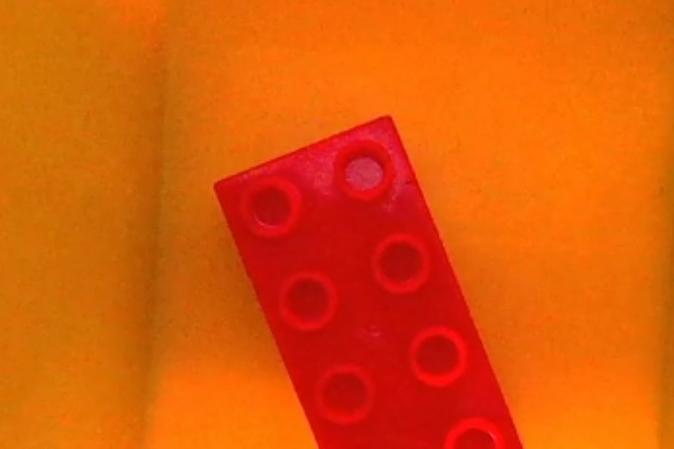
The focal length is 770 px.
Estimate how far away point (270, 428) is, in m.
0.144
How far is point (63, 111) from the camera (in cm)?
10.3
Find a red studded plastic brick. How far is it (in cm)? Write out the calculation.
Position in the image: (331, 224)
Edge pixels: (284, 361), (459, 291)
Apparent span = √((459 − 284)² + (361 − 291)²) = 188 px
True span ≈ 3.1 cm
Distance = focal length × true span ÷ apparent span = 770 × 3.1 ÷ 188 = 12.7 cm
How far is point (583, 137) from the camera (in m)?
0.146
